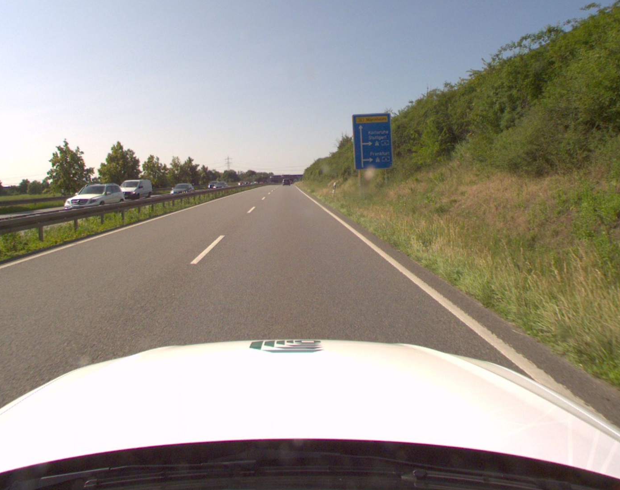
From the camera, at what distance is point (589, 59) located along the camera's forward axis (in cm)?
1038

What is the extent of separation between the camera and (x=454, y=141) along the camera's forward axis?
2304 cm

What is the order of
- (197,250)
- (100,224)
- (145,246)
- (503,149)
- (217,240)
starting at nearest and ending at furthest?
(197,250) < (145,246) < (217,240) < (503,149) < (100,224)

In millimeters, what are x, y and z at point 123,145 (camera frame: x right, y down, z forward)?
(-25264, -13126, 55638)

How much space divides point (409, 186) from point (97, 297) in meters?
19.0

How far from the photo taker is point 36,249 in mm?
9947

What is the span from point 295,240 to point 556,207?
234 inches

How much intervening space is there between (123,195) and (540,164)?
71.4ft

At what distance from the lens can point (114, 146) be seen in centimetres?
5458

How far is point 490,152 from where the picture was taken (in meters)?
15.1

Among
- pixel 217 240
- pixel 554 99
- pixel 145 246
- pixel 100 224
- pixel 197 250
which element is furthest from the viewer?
pixel 100 224

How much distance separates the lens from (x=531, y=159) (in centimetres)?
1239

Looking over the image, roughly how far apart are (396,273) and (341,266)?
0.97 meters

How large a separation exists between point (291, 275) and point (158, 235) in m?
6.38

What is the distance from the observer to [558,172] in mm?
11813

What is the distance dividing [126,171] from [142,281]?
172 ft

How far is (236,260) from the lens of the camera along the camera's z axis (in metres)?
8.11

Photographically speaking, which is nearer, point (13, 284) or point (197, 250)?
point (13, 284)

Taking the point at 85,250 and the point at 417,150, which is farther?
the point at 417,150

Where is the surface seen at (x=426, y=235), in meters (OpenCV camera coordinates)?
(2.35, -0.24, 9.18)

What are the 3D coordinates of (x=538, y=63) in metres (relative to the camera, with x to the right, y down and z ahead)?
(7.44, -5.89, 14.06)

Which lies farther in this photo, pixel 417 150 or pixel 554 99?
pixel 417 150

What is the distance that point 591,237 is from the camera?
7.60m
